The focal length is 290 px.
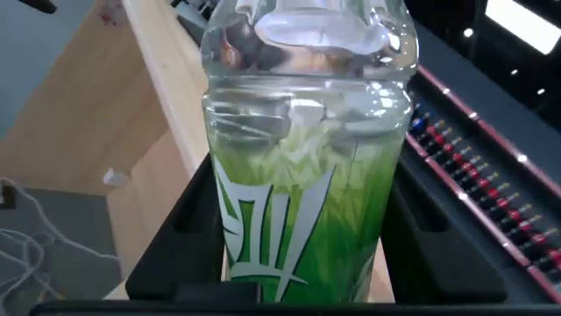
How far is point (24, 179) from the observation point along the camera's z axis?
1.192m

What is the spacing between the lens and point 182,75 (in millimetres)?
606

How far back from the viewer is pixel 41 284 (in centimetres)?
102.2

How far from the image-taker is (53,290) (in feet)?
3.444

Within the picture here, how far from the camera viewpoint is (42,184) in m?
1.251

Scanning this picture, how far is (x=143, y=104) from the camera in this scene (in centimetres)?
116.7

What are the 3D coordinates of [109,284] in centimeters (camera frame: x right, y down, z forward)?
(-72.5, 53.8, 121.0)

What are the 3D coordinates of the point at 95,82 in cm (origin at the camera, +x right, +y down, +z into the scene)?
(-65.7, -27.1, 101.2)

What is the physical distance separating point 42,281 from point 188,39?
100.8 cm

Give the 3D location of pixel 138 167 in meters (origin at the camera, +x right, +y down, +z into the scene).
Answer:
(-0.692, 0.042, 1.397)

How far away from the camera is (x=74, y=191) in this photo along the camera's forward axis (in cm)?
136.1

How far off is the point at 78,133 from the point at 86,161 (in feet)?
0.560

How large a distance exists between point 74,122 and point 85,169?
296mm

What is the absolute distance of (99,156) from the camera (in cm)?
127.1

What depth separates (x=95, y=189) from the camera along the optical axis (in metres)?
1.420
